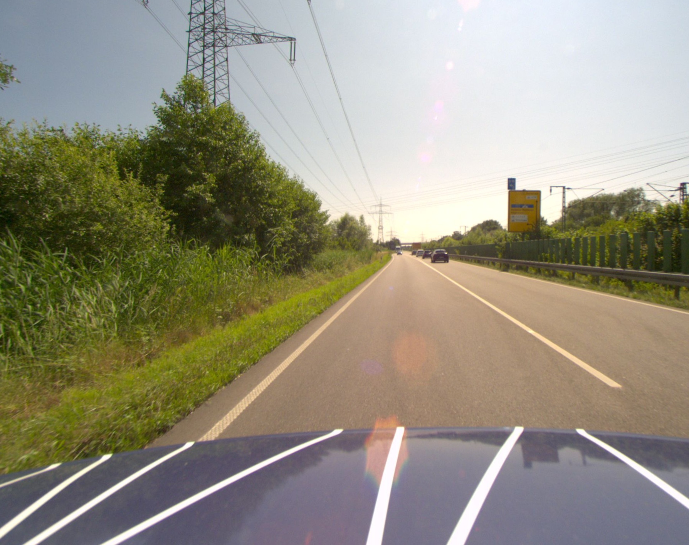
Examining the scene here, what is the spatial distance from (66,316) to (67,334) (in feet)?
2.89

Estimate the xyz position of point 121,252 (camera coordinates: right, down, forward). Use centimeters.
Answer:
(-531, -52, 963)

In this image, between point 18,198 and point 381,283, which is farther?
point 381,283

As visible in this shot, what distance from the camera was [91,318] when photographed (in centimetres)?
655

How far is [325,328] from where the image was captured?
790cm

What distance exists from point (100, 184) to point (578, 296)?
1311 cm

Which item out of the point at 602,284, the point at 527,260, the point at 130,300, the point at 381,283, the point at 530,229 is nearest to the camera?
the point at 130,300

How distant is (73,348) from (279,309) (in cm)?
526

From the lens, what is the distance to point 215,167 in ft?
52.0

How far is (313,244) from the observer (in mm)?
26095

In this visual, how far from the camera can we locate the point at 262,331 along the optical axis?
290 inches

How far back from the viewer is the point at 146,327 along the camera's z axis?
6549 millimetres

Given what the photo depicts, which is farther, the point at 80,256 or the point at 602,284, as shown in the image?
the point at 602,284

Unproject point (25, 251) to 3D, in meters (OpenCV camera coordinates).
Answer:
(-6.09, -0.45, 7.98)

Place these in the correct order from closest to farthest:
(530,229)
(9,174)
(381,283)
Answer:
(9,174)
(381,283)
(530,229)

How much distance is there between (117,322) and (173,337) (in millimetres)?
965

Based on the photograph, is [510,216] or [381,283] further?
[510,216]

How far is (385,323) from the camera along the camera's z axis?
7958mm

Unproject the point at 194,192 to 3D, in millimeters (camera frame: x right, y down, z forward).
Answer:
(-4722, -2642, 12247)

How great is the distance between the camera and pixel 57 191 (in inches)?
292

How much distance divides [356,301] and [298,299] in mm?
2183

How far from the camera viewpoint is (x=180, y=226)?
13807 mm

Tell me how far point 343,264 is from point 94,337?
22.3 metres
